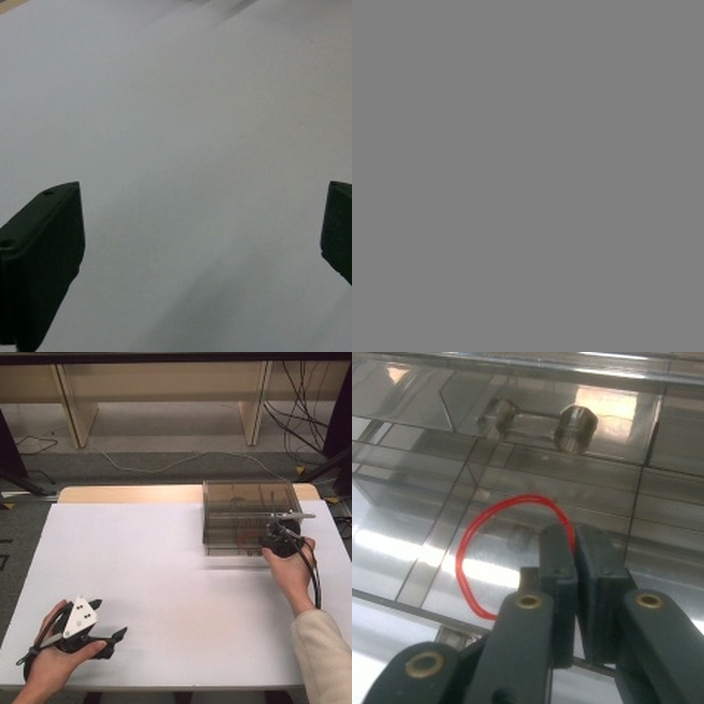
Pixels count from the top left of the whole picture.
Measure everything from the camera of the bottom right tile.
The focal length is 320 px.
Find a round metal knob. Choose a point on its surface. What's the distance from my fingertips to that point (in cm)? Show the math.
Where the fingertips would meet: pixel (566, 546), depth: about 11.2 cm
Round metal knob: pixel (575, 424), depth: about 9.5 cm
Forward = object depth - fingertip depth = 9.5 - 11.2 = -1.7 cm
Right of the fingertips: about 0.2 cm
Down from the fingertips: about -3.7 cm
Total distance = sqrt(forward^2 + right^2 + down^2) = sqrt((-1.7)^2 + 0.2^2 + (-3.7)^2) = 4.1 cm
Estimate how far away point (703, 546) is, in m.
0.167
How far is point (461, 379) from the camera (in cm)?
9.9
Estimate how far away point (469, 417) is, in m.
0.112
